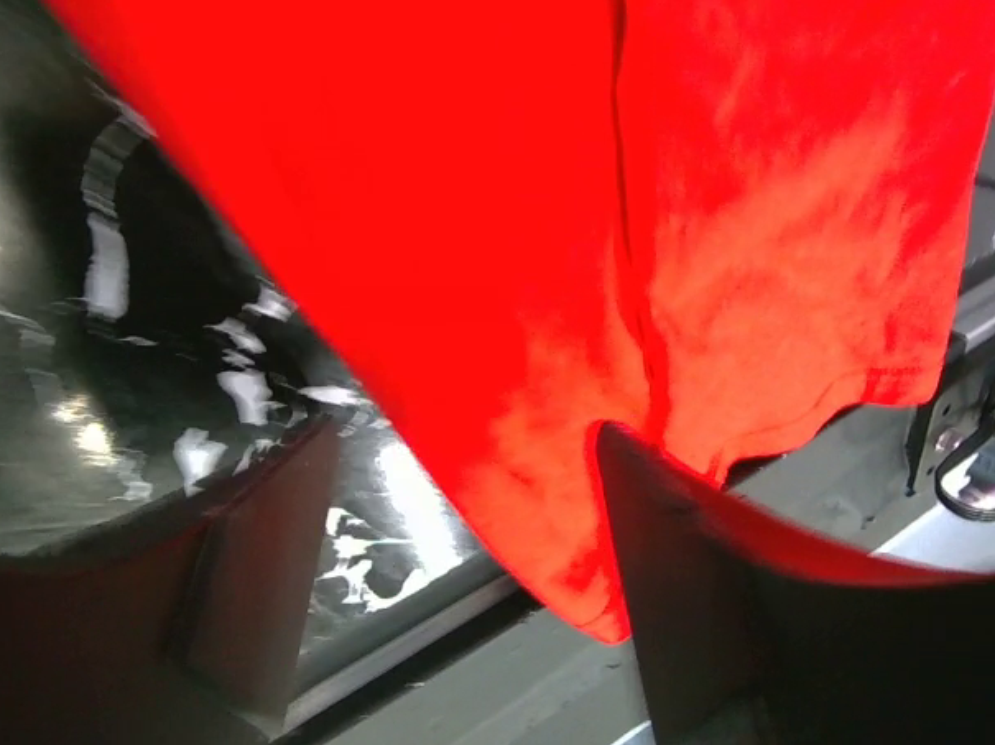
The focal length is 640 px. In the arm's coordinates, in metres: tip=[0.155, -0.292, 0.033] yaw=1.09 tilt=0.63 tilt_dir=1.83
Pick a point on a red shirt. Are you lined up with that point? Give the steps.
Red shirt: at (604, 203)
Where the gripper would land if it went straight down: (430, 402)
Offset right in the picture ≈ 0.047 m
Offset up in the picture ≈ 0.047 m
Picture right, in the arm's axes = (cos(yaw), sin(yaw)) = (cos(1.09), sin(1.09)) = (0.462, 0.887)
Picture up, in the arm's axes = (-sin(yaw), cos(yaw)) = (-0.887, 0.462)
Move = offset right * picture right + offset up * picture up = 0.047 * (0.462, 0.887) + 0.047 * (-0.887, 0.462) = (-0.020, 0.063) m
New position = tip + move = (0.155, -0.292) + (-0.020, 0.063) = (0.135, -0.229) m
Length of the move = sqrt((-0.020)^2 + 0.063^2) = 0.066 m
Lined up (within 0.02 m)? 0.066 >= 0.02, so no
